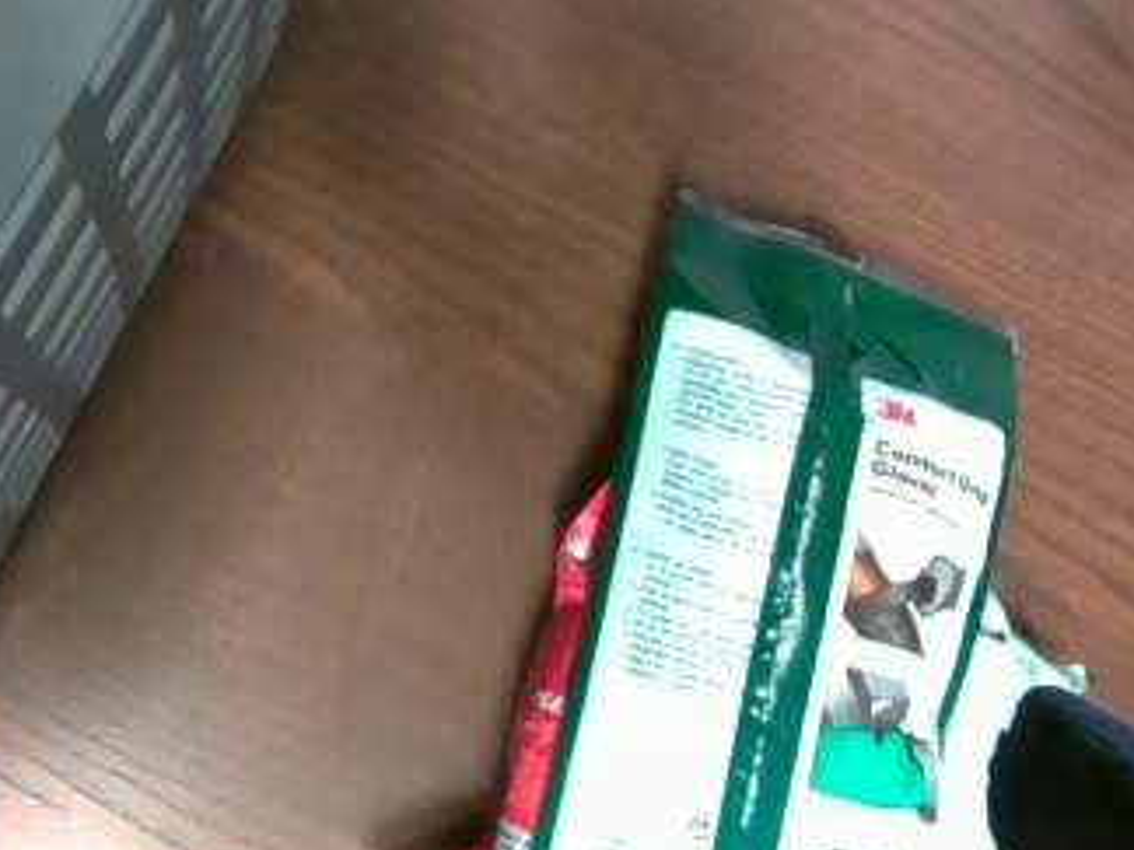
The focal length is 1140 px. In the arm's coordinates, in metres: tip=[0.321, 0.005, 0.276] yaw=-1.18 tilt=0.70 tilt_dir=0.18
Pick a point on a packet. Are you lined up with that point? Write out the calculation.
Packet: at (736, 848)
Spot straight below the gripper: (317, 643)
Offset right in the picture ≈ 0.121 m
Offset up in the picture ≈ -0.056 m
Picture right, in the arm's axes = (cos(yaw), sin(yaw)) = (cos(-1.18), sin(-1.18)) = (0.381, -0.925)
Picture up, in the arm's axes = (-sin(yaw), cos(yaw)) = (0.925, 0.381)
Move = offset right × picture right + offset up × picture up = 0.121 × (0.381, -0.925) + (-0.056) × (0.925, 0.381) = (-0.006, -0.133) m
New position = tip + move = (0.321, 0.005) + (-0.006, -0.133) = (0.315, -0.128) m
Distance to move = √((-0.006)² + (-0.133)²) = 0.133 m
Lined up (within 0.02 m)? 0.133 ≥ 0.02, so no
